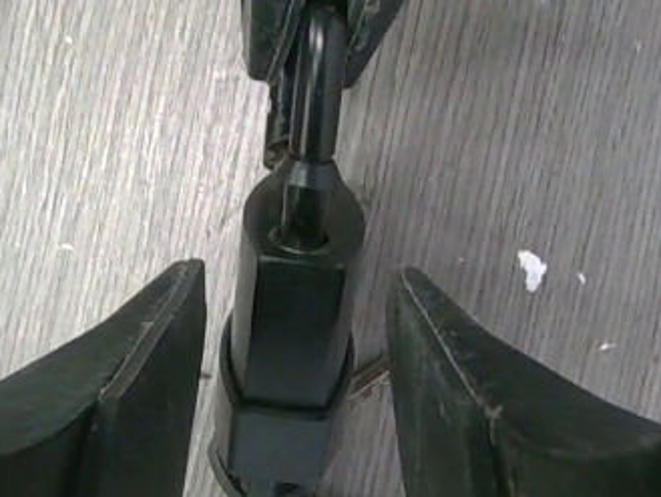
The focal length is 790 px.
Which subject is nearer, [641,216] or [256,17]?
[256,17]

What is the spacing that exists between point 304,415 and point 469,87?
9.7 centimetres

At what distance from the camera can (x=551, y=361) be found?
20.9 cm

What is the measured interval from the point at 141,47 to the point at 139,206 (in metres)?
0.04

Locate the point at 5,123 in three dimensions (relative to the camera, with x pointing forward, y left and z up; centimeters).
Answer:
(20.9, 8.8, 3.4)

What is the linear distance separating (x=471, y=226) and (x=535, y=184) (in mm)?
20

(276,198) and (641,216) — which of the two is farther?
(641,216)

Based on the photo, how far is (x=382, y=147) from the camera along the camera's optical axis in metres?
0.21

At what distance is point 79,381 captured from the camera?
0.294 feet

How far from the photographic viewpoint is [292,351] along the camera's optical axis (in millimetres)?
149

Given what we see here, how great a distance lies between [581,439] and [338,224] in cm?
8.4

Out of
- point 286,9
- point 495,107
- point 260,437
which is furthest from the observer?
point 495,107

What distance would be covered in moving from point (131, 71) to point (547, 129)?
110 mm

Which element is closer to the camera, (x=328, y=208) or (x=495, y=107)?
(x=328, y=208)

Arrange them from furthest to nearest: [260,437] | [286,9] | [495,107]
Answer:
[495,107]
[260,437]
[286,9]

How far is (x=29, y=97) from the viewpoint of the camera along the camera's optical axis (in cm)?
20.8

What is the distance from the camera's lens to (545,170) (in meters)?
0.20

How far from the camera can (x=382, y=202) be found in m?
0.21

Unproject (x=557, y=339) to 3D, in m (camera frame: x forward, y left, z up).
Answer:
(0.208, -0.058, -0.023)

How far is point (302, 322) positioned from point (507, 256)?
0.08 meters

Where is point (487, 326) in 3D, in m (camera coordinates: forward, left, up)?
(0.209, -0.040, -0.020)

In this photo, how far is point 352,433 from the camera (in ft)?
0.70

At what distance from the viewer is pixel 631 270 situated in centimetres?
20.6
